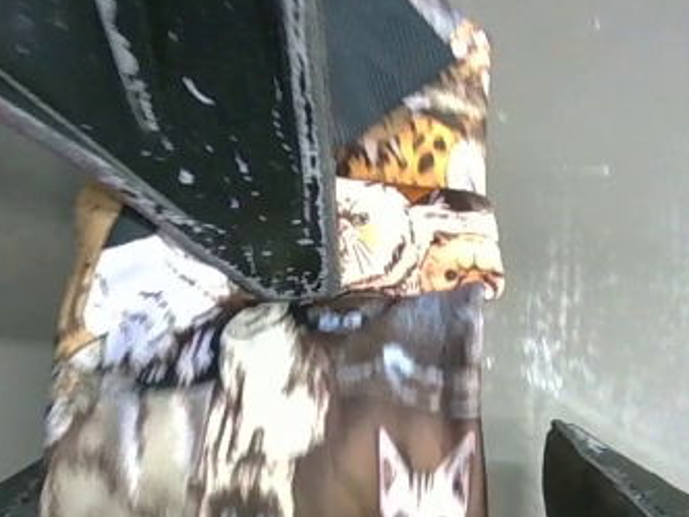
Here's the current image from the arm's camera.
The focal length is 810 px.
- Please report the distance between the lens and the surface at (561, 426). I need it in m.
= 0.144
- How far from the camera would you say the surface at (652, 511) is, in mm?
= 98
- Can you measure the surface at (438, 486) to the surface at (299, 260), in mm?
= 37
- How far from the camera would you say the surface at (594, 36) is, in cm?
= 18.8
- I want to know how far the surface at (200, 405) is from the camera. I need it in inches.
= 4.3
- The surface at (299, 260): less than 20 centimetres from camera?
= Yes
